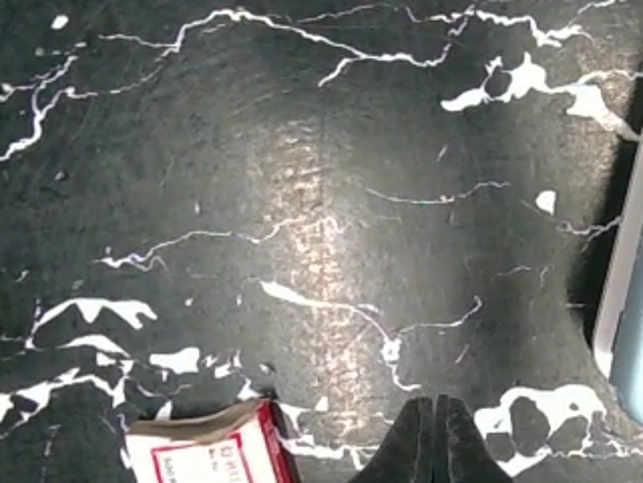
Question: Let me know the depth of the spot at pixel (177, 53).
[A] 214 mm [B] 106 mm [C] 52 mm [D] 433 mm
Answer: [A]

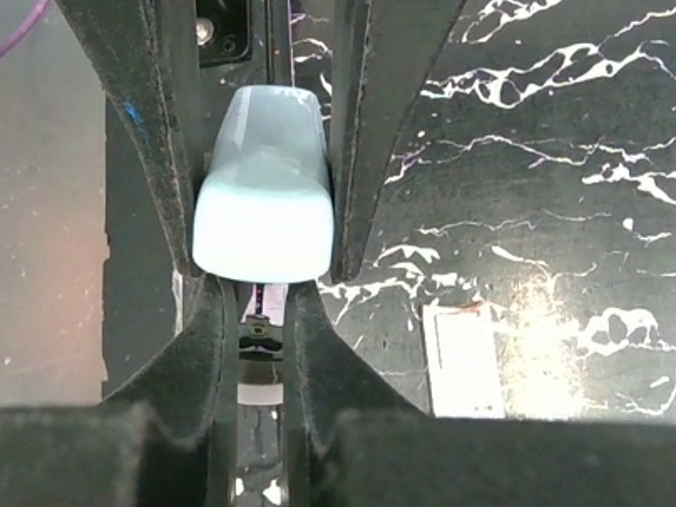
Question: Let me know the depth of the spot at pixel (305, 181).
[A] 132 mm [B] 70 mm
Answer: [A]

